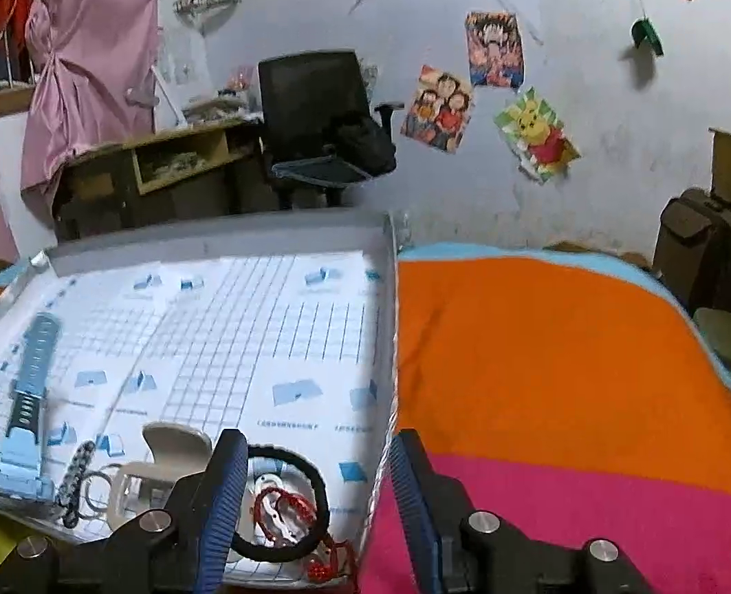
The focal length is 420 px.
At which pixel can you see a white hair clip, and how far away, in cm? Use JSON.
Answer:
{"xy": [167, 454], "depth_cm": 14.5}

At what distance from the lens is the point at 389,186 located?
1984mm

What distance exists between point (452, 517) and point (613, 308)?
0.793 ft

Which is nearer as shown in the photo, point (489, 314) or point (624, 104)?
point (489, 314)

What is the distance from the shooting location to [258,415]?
0.650 feet

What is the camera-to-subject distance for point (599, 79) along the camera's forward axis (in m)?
1.549

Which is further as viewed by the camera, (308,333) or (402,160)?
(402,160)

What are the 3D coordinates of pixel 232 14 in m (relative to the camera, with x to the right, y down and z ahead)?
(-0.615, -1.453, 1.717)

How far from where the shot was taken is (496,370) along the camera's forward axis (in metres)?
0.225

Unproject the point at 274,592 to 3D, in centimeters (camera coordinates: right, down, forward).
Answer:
(-3.4, 11.9, 13.8)

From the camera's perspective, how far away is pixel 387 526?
159mm

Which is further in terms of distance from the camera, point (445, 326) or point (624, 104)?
point (624, 104)

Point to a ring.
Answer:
(98, 489)

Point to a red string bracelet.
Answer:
(284,506)

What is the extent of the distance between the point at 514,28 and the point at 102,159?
67.93 inches

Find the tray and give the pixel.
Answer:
(390, 337)

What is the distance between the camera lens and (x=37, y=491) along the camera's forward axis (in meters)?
0.136

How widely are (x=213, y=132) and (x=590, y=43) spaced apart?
5.535 feet

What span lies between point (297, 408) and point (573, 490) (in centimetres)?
13.9

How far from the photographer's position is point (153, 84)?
4.487 feet

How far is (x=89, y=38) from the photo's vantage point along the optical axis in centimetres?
105.5
